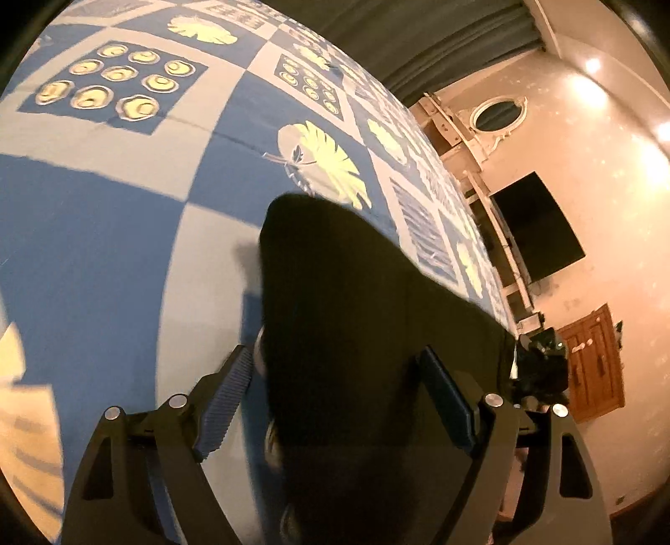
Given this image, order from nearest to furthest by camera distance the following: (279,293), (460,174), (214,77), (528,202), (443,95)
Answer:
(279,293), (214,77), (528,202), (460,174), (443,95)

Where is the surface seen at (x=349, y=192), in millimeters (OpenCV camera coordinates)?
(15, -91, 255)

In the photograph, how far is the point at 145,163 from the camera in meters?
0.106

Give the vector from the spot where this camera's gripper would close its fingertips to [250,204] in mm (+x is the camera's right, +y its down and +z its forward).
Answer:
(-54, -83, 23)

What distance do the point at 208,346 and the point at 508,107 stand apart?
3.375 meters

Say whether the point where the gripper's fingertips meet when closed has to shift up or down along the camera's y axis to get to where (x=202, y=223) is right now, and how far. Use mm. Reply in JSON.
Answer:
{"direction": "up", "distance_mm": 66}

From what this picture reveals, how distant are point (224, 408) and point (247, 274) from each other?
0.242 feet

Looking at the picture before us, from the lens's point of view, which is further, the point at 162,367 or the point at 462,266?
the point at 462,266

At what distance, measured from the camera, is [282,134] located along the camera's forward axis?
215 millimetres

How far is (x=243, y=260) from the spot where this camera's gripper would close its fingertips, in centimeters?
6.8

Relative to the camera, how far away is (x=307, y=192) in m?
0.202

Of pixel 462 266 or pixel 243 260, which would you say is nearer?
pixel 243 260

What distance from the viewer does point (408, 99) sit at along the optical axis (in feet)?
8.079

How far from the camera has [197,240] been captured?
0.118m

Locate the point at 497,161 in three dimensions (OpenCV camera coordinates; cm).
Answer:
(162.3, -118.9, 198.8)

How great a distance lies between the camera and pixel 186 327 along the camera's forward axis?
9.9 centimetres

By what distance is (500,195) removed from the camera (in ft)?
5.794

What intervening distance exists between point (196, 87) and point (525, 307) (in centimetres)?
189.5

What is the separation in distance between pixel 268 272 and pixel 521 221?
212.3cm

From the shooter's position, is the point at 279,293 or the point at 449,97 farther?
the point at 449,97

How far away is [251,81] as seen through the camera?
8.74 inches

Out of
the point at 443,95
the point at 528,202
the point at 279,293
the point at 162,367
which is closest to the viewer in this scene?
the point at 162,367

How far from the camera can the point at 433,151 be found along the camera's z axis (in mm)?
1088

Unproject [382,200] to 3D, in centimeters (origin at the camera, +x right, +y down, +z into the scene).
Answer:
(5.9, -10.1, 31.0)

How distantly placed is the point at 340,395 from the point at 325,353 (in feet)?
0.070

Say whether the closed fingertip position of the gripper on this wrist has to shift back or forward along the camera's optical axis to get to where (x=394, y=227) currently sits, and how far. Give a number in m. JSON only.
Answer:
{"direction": "forward", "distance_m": 0.168}

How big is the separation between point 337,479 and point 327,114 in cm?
41.5
